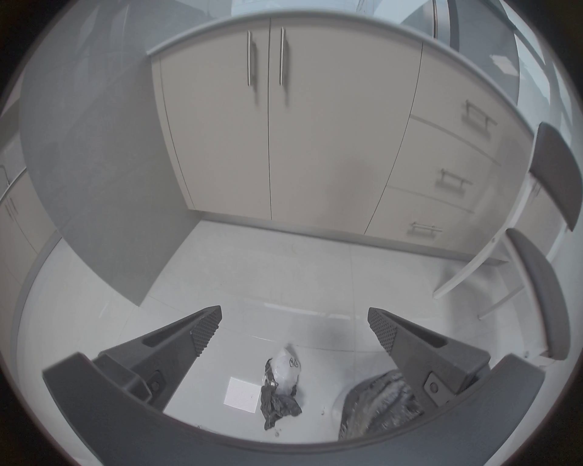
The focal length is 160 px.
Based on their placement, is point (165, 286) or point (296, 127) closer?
point (296, 127)

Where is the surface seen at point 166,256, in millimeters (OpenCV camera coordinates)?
(-535, 95, 557)

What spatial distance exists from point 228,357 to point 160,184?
0.636 meters

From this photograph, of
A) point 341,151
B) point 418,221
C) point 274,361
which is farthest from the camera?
point 418,221

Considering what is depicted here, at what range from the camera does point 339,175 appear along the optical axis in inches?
17.90

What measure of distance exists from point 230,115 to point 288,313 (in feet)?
2.060

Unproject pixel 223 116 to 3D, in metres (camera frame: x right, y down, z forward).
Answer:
(-0.200, -0.345, 0.372)

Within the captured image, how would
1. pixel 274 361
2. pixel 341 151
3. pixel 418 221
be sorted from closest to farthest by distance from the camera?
1. pixel 274 361
2. pixel 341 151
3. pixel 418 221

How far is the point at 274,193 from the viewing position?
53.9cm

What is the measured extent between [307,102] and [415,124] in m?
0.298

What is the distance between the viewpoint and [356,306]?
0.494 meters

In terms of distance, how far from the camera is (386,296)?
51.9 cm

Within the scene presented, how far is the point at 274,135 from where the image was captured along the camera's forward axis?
0.402 meters

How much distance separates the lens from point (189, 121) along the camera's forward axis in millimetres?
384

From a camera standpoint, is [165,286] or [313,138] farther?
[165,286]

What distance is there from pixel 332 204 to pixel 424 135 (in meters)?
0.360

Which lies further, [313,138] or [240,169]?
[240,169]

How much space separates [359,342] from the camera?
40.7 cm

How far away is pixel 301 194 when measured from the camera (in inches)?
20.61

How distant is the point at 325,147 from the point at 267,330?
0.561 meters

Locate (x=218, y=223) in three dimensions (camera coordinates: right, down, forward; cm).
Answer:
(-37.5, -5.5, 76.1)

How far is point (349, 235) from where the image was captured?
0.693m

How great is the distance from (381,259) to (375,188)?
0.349 meters
